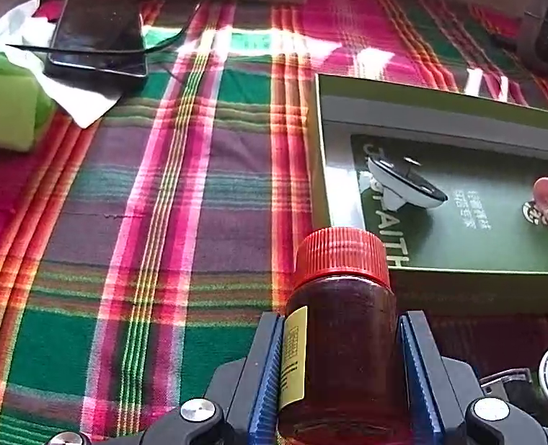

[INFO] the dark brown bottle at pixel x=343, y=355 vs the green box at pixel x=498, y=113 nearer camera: the dark brown bottle
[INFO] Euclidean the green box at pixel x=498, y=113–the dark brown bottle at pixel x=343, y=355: 0.250 meters
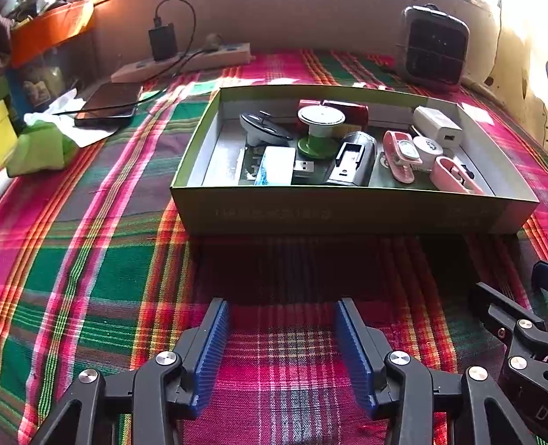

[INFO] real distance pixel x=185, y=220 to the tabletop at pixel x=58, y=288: 0.102 meters
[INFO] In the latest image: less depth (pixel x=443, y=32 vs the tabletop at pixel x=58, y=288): the tabletop at pixel x=58, y=288
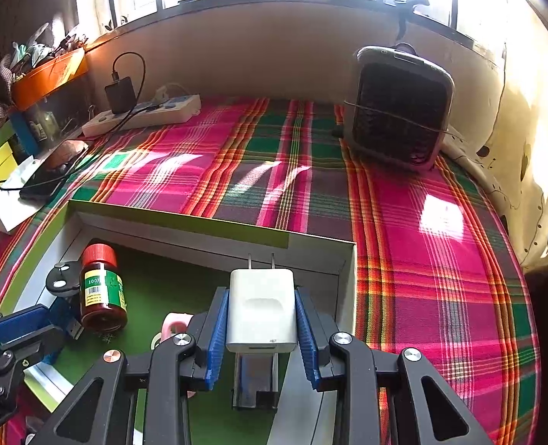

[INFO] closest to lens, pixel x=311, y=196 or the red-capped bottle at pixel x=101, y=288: the red-capped bottle at pixel x=101, y=288
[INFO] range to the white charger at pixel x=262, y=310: 0.105 meters
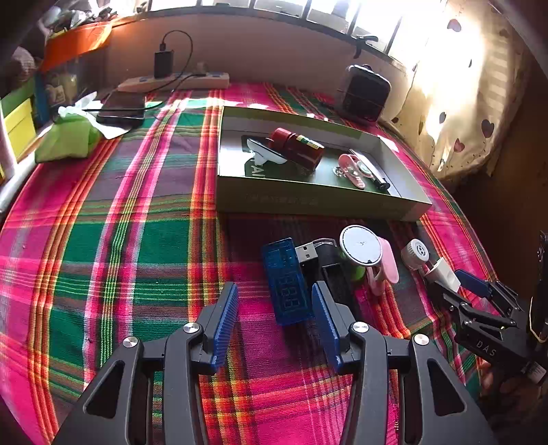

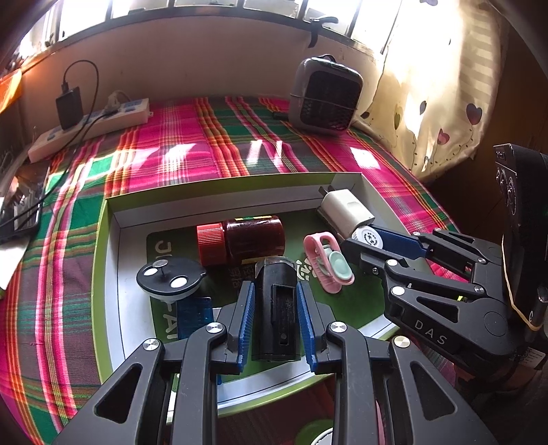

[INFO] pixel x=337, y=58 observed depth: 0.380 meters
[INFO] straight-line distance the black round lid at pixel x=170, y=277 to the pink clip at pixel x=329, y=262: 0.107 meters
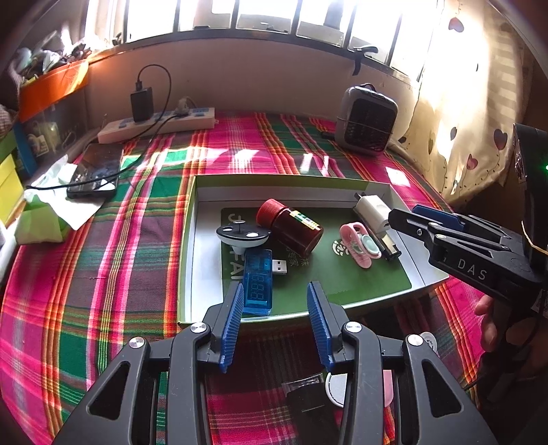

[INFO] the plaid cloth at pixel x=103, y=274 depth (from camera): 0.145 meters
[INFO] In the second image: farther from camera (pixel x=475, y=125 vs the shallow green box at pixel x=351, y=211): pixel x=475, y=125
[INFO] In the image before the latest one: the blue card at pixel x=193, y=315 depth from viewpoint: 0.109 meters
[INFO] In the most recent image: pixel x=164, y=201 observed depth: 0.215 meters
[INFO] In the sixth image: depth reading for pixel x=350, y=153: 0.377 meters
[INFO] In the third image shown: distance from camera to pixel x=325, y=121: 0.328 meters
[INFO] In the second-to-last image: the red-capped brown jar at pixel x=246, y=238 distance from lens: 0.135 meters
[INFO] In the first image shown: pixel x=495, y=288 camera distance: 0.176 meters
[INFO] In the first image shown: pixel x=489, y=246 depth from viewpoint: 0.224 meters
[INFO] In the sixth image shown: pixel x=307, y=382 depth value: 0.105 meters
